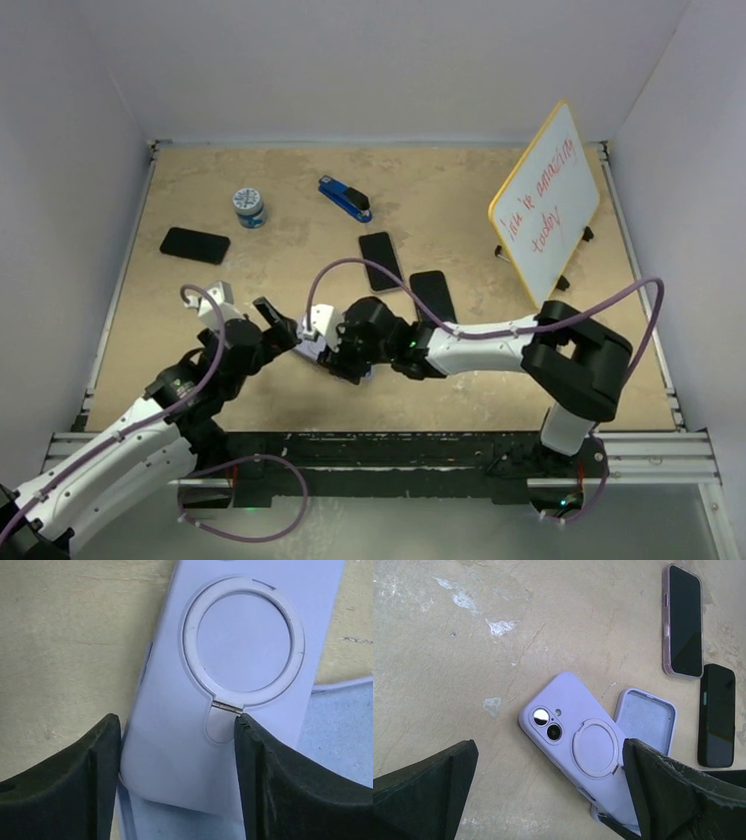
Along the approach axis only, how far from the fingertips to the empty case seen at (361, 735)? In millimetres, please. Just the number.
8
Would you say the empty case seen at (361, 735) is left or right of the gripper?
right
